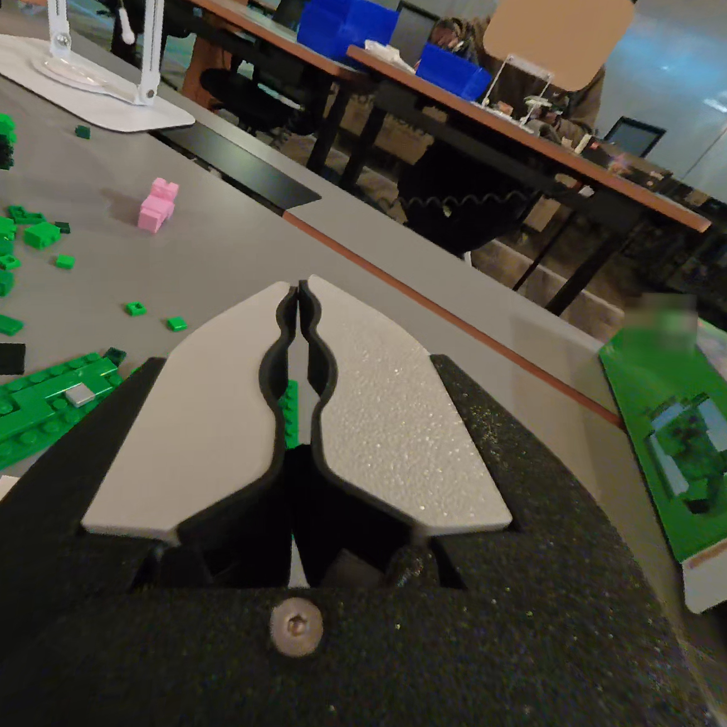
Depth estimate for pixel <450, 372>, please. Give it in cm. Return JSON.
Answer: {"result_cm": 9.5}
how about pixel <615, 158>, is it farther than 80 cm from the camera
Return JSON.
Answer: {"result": true}
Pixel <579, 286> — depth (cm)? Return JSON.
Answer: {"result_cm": 184.7}
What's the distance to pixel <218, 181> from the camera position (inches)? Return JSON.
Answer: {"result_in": 15.6}
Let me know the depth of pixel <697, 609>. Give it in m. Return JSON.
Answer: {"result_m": 0.243}
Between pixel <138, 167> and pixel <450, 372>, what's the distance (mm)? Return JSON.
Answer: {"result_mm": 367}
